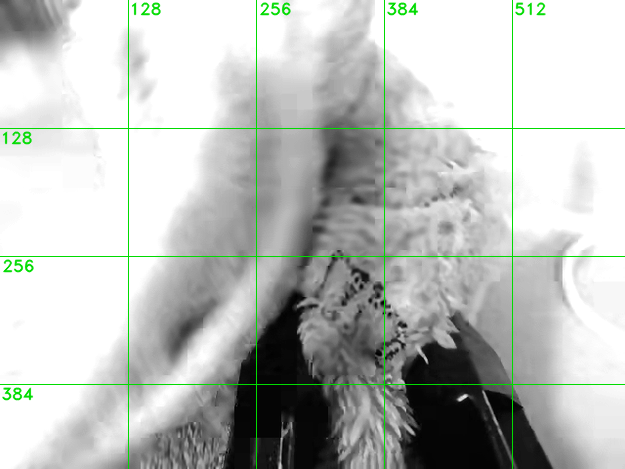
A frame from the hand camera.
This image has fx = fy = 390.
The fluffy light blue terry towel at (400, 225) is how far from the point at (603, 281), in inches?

2.8

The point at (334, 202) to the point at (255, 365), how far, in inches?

1.2

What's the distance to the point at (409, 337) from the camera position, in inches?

2.4

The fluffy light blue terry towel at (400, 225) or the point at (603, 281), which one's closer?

fluffy light blue terry towel at (400, 225)

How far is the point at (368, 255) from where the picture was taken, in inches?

2.5

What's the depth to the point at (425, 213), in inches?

2.6

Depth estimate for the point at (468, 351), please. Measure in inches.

2.4

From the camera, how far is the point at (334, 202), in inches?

2.8

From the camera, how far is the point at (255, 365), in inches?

2.4

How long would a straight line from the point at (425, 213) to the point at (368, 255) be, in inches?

0.5

